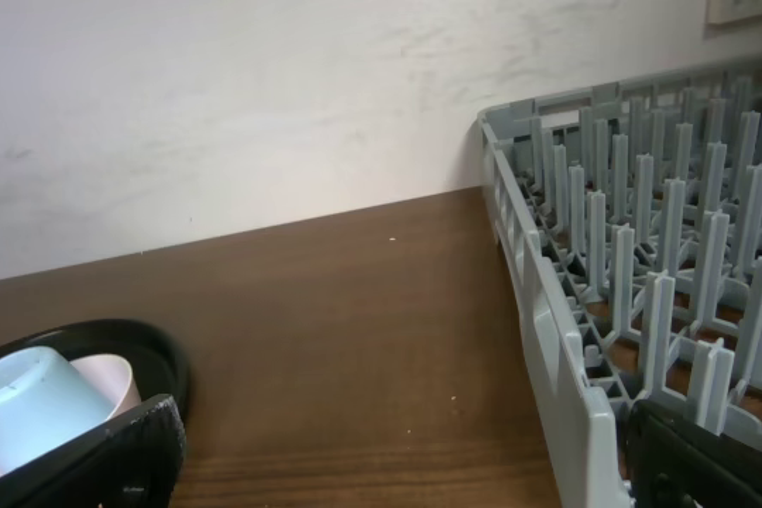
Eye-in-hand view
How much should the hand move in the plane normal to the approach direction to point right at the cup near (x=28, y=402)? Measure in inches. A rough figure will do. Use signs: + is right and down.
(-9, 5)
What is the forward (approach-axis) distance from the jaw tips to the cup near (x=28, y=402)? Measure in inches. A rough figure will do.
6
